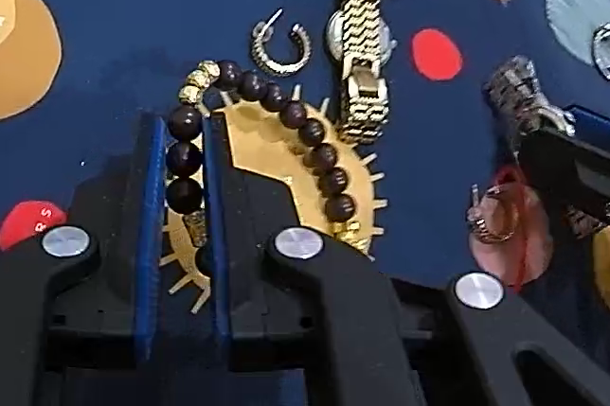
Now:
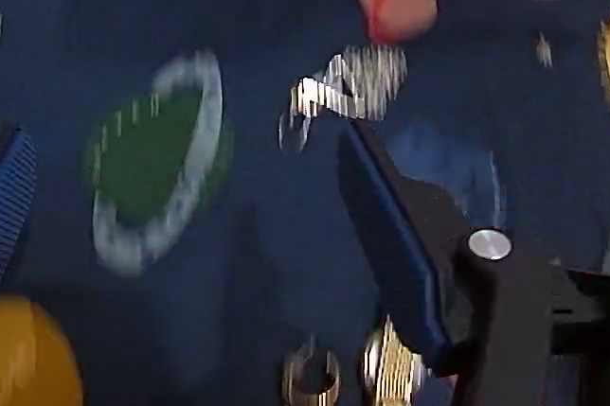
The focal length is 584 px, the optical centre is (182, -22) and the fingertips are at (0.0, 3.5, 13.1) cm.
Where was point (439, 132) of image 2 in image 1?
out of view
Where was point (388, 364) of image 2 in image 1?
[356, 39]
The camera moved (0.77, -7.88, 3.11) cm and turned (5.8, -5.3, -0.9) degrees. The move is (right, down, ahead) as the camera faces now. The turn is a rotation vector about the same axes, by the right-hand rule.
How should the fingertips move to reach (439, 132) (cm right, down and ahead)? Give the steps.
Same point in image 1: out of view, so can't triangulate
Estimated depth ≈ 18.9 cm
Right of the camera ≈ 9.2 cm
Down from the camera ≈ 5.5 cm
Offset = (right, down, depth) − fingertips = (9.2, 5.5, 18.9) − (0.0, 3.5, 13.1) = (9.2, 2.0, 5.8) cm
Is that point where the fingertips would close? no
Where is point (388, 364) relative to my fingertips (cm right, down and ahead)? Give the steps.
Same point in image 1: (356, 39)
Lens distortion: too large to triangulate
Estimated depth ≈ 13.7 cm
Right of the camera ≈ 6.1 cm
Down from the camera ≈ 11.5 cm
Offset = (right, down, depth) − fingertips = (6.1, 11.5, 13.7) − (0.0, 3.5, 13.1) = (6.1, 8.0, 0.6) cm
Is that point where the fingertips would close? no
